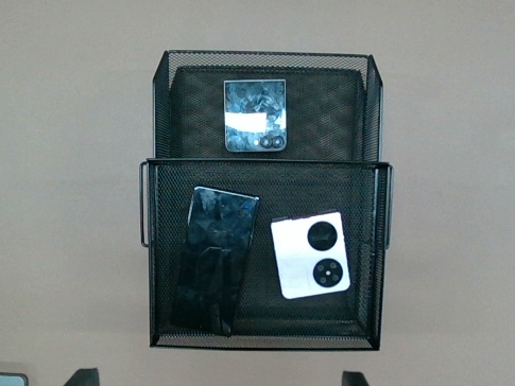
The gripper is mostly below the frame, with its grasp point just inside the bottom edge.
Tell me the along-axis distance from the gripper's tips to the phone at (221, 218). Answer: Measured along the approach axis, the fingertips are short of the phone at (221, 218) by 27.9 cm.
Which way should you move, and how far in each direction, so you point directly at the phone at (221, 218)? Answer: In the wrist camera view, aligning the jaws with the phone at (221, 218) takes a move of 1.8 cm to the left and 4.0 cm up.
